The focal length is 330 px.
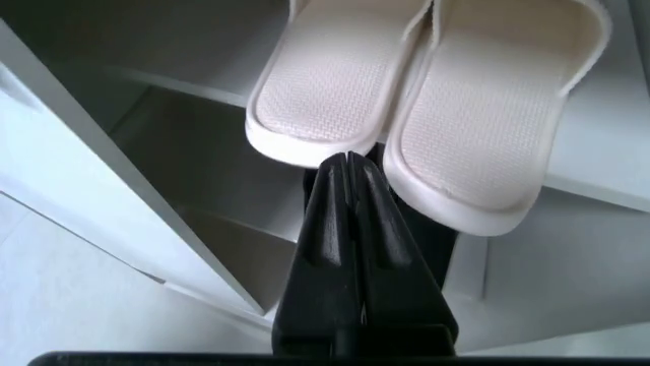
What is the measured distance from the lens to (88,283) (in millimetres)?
805

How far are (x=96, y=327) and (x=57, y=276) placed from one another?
18.9 centimetres

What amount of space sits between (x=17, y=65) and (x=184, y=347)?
0.71 m

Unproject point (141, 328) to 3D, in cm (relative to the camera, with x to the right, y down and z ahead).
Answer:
(-40.8, 33.6, 74.4)

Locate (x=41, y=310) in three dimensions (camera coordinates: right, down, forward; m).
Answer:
(-0.662, 0.307, 0.775)

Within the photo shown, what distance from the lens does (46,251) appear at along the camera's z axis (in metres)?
0.86

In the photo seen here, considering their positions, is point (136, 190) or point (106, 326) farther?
point (106, 326)

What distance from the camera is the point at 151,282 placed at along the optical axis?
0.79 meters

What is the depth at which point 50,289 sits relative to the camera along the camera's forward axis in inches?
31.57

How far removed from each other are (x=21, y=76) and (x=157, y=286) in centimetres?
71.6

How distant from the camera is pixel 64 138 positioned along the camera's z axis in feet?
0.77

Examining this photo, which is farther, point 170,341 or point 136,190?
point 170,341

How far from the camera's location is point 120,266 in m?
0.82

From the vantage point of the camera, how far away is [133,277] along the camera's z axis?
2.644ft

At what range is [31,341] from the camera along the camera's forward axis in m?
0.74
